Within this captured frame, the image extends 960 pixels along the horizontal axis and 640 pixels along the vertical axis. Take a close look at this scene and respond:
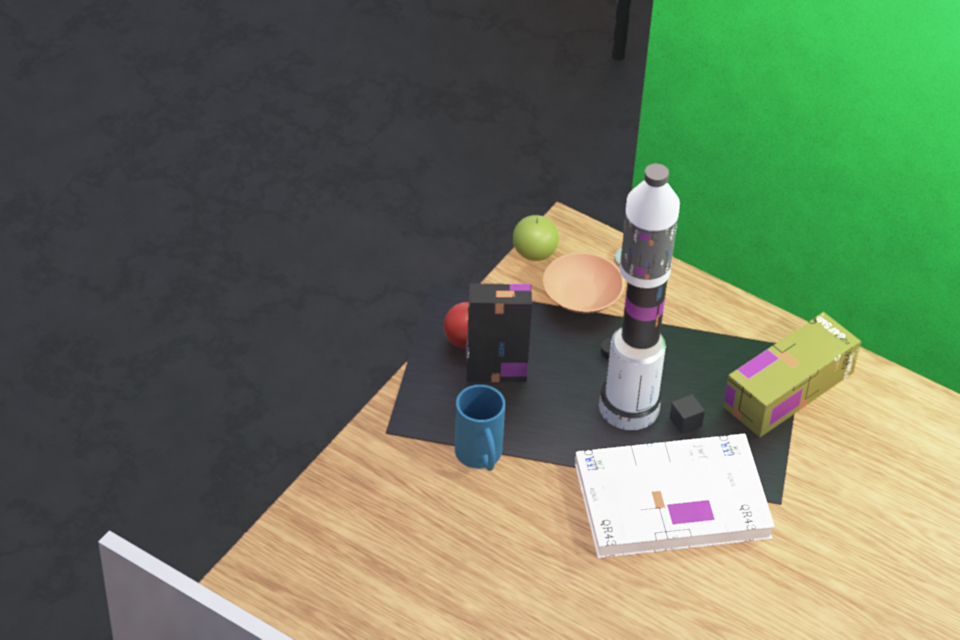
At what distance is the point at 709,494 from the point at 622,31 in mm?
1767

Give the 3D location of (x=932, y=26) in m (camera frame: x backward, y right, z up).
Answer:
(-3.171, 0.643, 0.417)

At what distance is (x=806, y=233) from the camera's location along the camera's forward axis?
140.66 inches

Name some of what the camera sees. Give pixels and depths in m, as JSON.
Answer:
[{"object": "book", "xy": [673, 495], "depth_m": 3.015}, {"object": "box", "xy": [498, 332], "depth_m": 3.102}]

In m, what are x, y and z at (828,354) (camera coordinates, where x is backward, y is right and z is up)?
(-3.143, 0.491, -0.049)

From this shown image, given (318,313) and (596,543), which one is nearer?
(596,543)

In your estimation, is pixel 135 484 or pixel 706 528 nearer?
pixel 706 528

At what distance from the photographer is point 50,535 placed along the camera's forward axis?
3752 mm

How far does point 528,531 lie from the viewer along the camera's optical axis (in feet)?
9.85

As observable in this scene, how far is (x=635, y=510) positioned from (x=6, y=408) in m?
1.41

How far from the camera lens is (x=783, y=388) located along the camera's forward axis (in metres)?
3.10

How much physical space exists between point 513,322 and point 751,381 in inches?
13.45

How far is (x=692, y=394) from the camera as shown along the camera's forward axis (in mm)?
3130

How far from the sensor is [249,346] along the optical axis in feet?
13.31

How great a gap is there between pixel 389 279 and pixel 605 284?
3.108 ft

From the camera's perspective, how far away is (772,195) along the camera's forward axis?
11.691 feet

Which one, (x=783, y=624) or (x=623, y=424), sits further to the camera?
(x=623, y=424)

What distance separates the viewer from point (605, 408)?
311.6 centimetres
